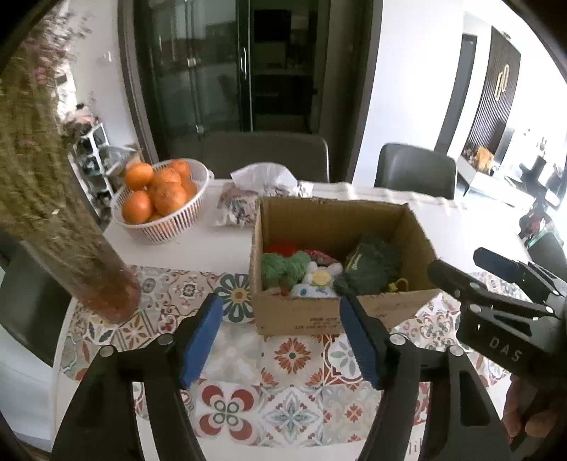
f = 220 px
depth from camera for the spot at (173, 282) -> 36.8 cm
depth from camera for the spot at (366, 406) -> 23.7 cm
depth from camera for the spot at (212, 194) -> 53.4 cm
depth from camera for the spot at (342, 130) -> 140.8 cm
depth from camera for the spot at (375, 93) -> 97.7 cm
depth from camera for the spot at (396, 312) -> 24.2 cm
